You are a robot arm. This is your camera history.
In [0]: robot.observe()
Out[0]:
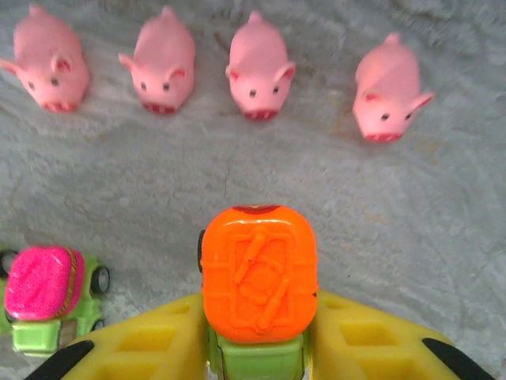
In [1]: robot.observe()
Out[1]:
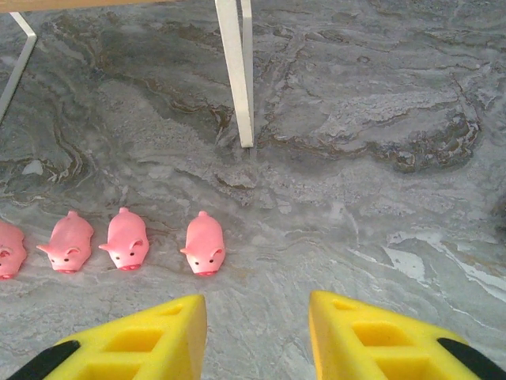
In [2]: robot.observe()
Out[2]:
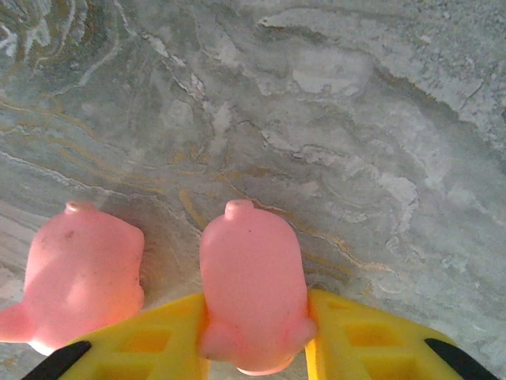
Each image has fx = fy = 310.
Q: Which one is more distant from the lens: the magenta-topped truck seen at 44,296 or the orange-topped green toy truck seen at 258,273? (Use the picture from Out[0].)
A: The magenta-topped truck
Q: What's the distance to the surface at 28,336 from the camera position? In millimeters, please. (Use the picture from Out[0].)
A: 123 millimetres
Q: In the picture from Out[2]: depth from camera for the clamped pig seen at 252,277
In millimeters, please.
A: 74 millimetres
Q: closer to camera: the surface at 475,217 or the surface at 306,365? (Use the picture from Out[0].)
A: The surface at 306,365
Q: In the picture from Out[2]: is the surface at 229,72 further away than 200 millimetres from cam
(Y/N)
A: N
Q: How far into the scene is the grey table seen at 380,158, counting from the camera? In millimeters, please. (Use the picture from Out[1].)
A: 294 millimetres
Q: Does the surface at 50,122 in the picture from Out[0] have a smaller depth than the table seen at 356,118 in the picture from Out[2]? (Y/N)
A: N
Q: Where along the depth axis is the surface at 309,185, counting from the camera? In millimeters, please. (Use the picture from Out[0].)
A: 163 millimetres
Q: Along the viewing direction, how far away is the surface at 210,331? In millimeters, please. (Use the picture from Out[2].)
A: 76 millimetres
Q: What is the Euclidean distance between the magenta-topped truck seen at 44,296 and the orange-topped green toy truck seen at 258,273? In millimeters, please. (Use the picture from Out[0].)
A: 104 millimetres
